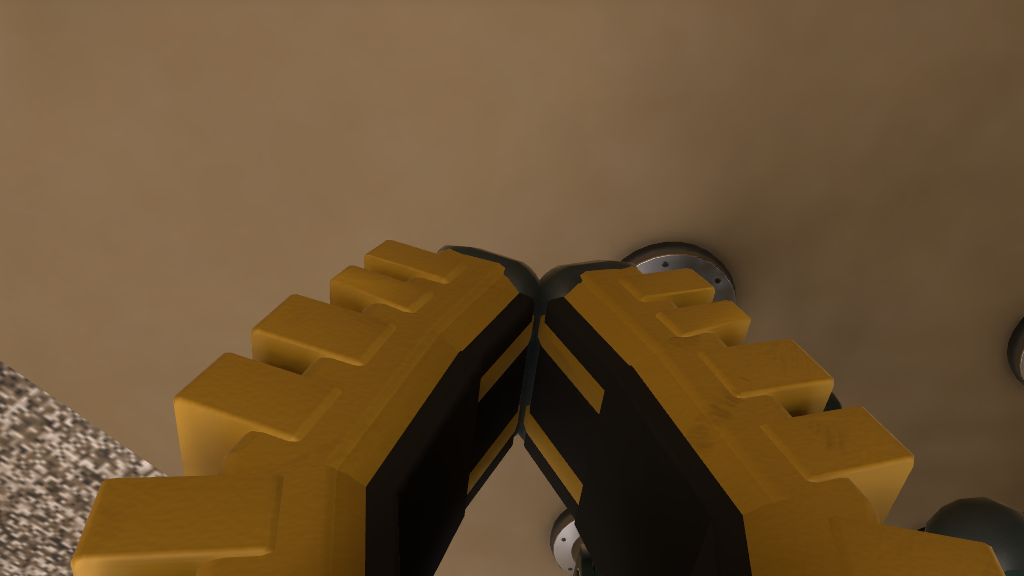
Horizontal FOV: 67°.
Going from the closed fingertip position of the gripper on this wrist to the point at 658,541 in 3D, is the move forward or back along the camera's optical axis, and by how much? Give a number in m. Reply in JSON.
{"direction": "back", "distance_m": 0.028}

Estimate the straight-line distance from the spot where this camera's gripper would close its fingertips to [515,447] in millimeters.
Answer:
545

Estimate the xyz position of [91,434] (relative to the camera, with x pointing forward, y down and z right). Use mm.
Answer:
(642, 121, -346)

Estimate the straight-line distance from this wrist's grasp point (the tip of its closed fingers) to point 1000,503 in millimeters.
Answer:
217

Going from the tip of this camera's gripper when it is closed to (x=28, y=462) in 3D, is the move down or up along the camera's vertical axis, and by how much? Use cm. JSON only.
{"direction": "down", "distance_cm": 13.4}

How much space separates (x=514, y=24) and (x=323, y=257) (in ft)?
0.686

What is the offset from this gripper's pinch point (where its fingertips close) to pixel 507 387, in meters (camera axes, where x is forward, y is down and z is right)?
(-0.007, 0.001, -0.003)

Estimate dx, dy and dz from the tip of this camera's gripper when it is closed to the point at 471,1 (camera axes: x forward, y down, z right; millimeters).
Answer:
(341, -182, -26)

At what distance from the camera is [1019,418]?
63.8 cm

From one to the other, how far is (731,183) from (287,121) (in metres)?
0.294

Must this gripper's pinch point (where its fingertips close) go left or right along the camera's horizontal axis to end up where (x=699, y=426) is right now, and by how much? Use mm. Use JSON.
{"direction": "right", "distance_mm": 19}

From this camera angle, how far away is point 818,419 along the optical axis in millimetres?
88

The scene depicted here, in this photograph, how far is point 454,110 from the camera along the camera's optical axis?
49.4cm

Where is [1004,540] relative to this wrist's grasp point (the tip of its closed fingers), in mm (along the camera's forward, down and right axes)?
(124, 65, 150)

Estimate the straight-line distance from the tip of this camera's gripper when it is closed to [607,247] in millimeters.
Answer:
438

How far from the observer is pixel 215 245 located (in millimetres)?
544

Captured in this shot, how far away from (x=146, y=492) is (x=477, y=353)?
41 millimetres

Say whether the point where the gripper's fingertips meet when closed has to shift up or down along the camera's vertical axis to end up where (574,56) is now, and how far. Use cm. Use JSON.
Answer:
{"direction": "up", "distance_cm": 15.5}

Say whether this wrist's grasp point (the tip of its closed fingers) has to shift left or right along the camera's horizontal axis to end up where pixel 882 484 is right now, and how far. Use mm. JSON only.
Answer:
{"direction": "right", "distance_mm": 38}

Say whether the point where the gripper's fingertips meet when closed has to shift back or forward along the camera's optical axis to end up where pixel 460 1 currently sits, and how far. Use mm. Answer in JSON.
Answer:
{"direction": "forward", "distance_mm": 341}
